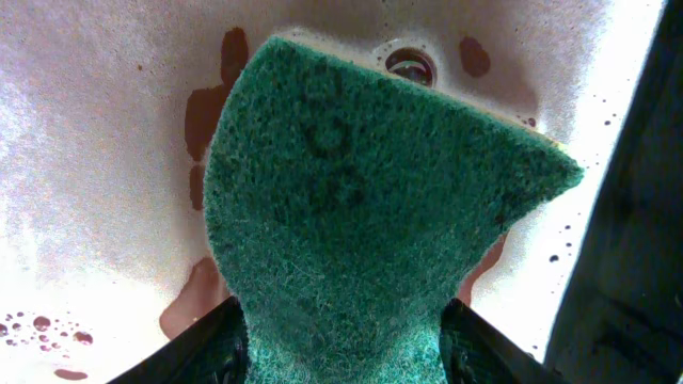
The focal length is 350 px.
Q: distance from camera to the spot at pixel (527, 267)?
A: 0.101 metres or so.
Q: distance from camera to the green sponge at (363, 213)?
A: 0.071 metres or so.
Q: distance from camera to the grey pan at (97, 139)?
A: 0.084 metres or so.
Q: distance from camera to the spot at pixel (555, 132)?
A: 0.090 metres or so.
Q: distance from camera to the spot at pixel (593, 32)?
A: 0.083 metres or so.
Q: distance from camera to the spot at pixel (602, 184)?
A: 0.093 metres or so.
